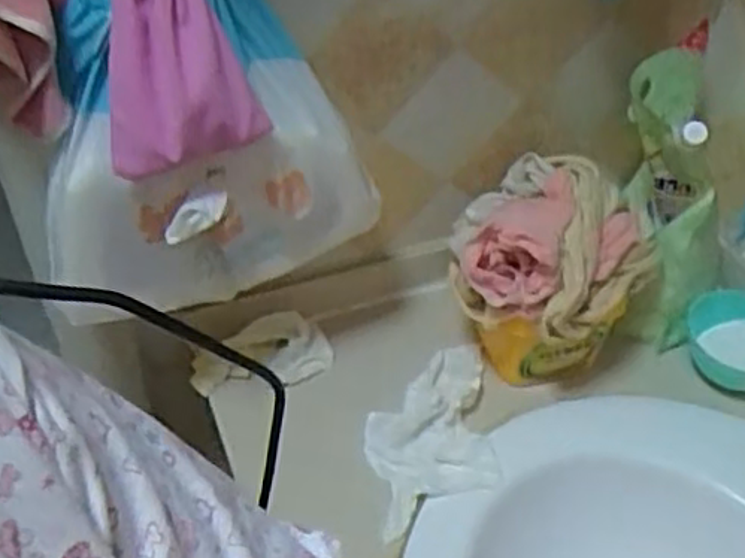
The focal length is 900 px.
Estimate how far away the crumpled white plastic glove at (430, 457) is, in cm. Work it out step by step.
Edge pixels: (471, 346), (386, 544)
Physical span ≈ 19.4 cm
Apparent span = √((471 - 386)² + (544 - 346)²) = 215 px
Depth = focal length × physical span / apparent span = 900 × 19.4 / 215 = 81.2 cm
